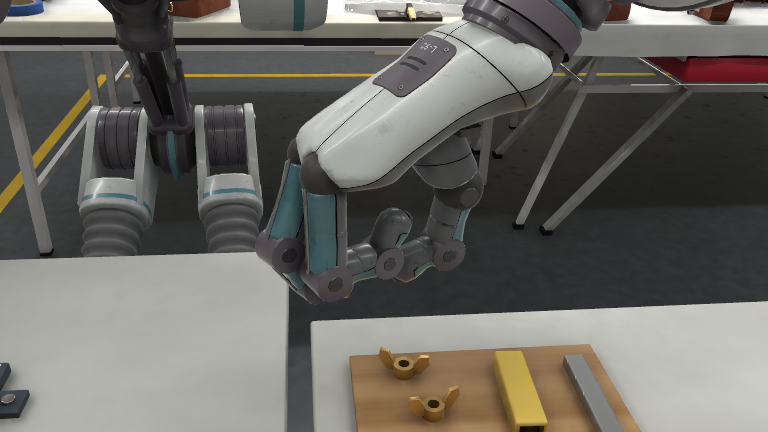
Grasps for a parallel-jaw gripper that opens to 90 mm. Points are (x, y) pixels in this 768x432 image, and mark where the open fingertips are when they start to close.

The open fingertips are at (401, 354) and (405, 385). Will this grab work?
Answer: Yes

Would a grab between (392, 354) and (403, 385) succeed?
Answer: Yes

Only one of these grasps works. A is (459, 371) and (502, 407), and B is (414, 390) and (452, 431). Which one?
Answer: B

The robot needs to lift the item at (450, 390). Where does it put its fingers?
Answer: [[431, 392], [435, 429]]

